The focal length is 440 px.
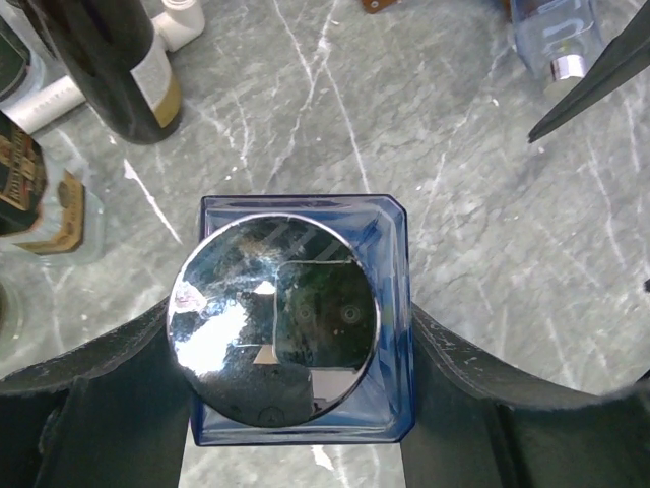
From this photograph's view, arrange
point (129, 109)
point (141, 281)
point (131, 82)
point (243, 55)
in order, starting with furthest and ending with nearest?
point (243, 55), point (141, 281), point (129, 109), point (131, 82)

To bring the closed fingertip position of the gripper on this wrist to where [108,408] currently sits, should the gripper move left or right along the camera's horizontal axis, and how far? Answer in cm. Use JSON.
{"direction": "left", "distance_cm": 2.9}

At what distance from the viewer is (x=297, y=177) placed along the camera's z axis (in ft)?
1.36

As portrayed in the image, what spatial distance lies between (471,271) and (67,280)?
14.09 inches

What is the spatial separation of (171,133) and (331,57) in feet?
0.59

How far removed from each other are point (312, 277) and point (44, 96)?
409mm

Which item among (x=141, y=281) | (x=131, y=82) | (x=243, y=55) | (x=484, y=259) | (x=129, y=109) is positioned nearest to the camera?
(x=131, y=82)

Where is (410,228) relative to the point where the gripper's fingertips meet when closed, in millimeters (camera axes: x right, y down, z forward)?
(88, -33, 259)

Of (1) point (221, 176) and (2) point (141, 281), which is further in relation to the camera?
(1) point (221, 176)

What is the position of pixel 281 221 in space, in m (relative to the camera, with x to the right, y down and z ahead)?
(-0.010, -0.005, 0.104)

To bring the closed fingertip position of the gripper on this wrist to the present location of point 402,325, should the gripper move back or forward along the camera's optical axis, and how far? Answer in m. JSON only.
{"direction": "back", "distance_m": 0.033}

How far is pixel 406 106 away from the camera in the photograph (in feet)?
1.45

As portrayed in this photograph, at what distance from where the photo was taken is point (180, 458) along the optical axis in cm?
11.9

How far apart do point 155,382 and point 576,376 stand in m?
0.39

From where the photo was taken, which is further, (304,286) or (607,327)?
(607,327)

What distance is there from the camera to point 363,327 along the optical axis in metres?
0.10

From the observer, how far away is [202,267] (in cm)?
10.1

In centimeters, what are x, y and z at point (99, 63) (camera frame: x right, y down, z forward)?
(-15.9, -12.7, 30.4)

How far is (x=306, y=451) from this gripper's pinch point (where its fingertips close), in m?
0.25

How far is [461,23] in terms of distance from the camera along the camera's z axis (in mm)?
475

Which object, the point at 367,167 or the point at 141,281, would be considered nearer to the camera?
the point at 141,281

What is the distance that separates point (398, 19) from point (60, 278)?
1.384 ft

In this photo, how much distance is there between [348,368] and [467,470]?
1.28 inches

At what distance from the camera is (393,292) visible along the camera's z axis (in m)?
0.12

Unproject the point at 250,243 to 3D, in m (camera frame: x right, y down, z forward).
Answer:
(-0.017, 0.000, 0.102)

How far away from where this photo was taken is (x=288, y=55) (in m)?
0.45

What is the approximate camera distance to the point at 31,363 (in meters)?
0.35
